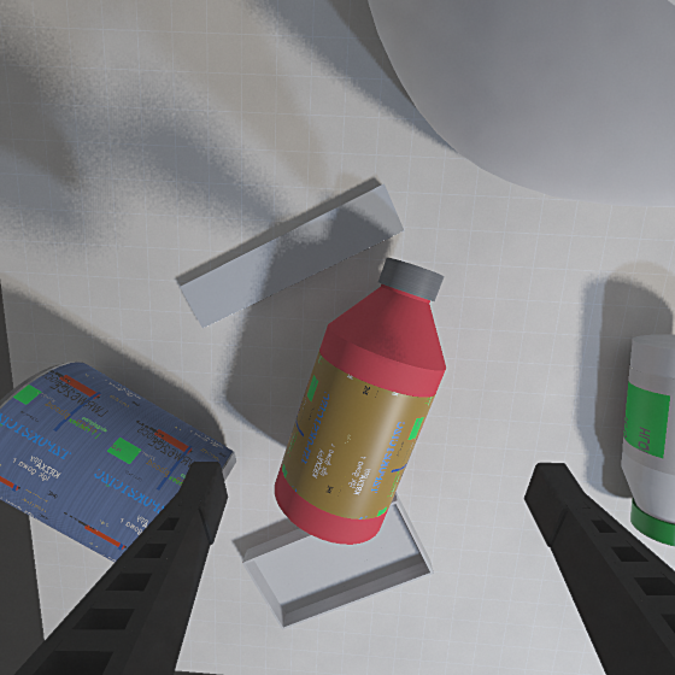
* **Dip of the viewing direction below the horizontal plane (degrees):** 79
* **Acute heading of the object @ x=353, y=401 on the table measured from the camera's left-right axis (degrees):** 71
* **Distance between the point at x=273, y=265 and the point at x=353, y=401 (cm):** 9.5
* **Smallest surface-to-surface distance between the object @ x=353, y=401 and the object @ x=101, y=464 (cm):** 2.5
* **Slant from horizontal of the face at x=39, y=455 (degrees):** 23
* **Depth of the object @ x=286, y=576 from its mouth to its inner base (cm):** 1.0
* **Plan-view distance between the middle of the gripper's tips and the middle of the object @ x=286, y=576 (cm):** 12.9
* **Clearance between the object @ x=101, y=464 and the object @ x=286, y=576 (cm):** 4.2
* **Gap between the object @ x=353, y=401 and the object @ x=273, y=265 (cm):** 1.9
